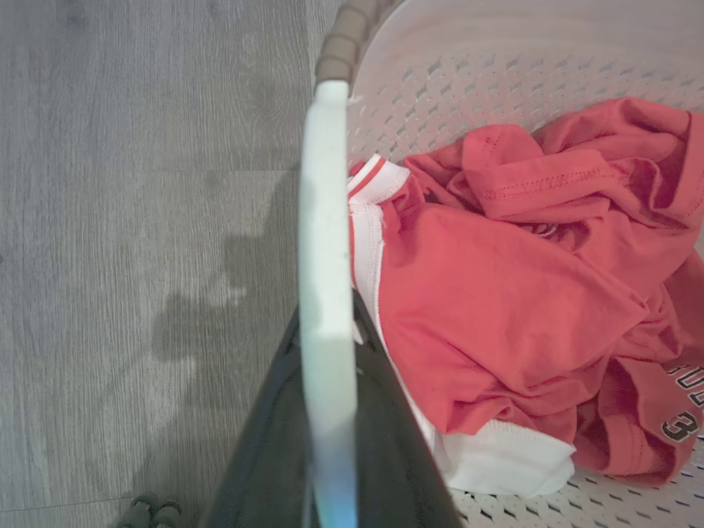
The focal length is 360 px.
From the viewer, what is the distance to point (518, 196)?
175 millimetres

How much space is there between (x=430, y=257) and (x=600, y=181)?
0.09m

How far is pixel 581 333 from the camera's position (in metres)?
0.17

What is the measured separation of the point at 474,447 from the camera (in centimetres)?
18.0

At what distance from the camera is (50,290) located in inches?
12.64

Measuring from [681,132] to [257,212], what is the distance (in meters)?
0.32

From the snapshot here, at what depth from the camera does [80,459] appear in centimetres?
32.2

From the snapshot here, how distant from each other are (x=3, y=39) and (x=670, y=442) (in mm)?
613

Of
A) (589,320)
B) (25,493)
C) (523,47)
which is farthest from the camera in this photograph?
(25,493)

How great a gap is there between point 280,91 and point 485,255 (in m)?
0.30

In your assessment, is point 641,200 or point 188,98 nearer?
point 641,200

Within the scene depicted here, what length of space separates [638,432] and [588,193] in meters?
0.13

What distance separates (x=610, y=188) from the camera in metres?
0.17

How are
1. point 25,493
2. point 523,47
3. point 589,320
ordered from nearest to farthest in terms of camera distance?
point 523,47, point 589,320, point 25,493

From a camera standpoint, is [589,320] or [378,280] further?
[589,320]

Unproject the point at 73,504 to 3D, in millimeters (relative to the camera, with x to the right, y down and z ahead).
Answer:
(-259, 224, 320)

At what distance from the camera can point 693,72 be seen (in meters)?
0.16

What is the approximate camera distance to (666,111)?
17.5 centimetres

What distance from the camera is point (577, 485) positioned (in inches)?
7.34

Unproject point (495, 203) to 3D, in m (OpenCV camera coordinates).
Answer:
(0.070, -0.030, 0.177)

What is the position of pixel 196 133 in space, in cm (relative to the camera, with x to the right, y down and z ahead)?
(-15.8, -13.2, 35.3)

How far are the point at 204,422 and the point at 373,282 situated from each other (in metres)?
0.29

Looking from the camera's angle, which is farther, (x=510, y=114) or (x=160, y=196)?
(x=160, y=196)
